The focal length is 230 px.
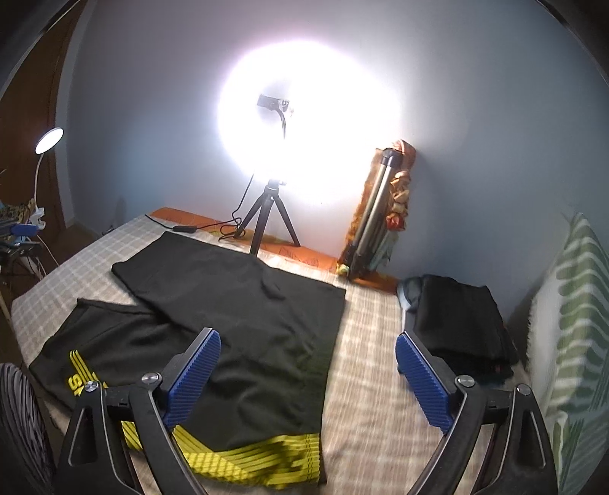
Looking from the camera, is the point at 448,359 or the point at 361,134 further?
the point at 361,134

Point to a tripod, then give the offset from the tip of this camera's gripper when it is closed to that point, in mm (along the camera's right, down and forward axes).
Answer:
(263,216), offset (-92, -137, 356)

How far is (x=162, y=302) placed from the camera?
0.334 meters

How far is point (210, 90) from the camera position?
0.468 m

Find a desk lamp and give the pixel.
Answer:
[49,141]

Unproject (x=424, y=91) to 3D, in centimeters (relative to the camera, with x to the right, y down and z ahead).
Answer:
(24.6, -36.0, 34.3)

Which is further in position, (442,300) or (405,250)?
(405,250)

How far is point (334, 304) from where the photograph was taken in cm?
43.2

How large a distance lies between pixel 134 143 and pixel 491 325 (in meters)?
1.173

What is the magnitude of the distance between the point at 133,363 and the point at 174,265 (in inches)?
9.30

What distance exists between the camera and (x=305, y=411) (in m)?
0.251

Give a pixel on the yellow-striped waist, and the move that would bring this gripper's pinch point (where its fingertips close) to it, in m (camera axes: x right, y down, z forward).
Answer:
[259, 457], offset (-0.053, 0.177, 0.061)

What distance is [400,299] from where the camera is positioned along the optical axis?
486mm

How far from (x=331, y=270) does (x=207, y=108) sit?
0.554m

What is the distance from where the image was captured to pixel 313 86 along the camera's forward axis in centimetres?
40.6

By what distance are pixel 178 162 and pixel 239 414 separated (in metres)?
0.702

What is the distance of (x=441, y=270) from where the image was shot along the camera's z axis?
53.1 centimetres

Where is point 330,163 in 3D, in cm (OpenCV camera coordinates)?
(5.4, -22.4, 48.8)

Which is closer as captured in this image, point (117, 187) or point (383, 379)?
point (383, 379)

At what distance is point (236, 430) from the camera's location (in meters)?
0.216

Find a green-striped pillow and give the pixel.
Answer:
(571,343)
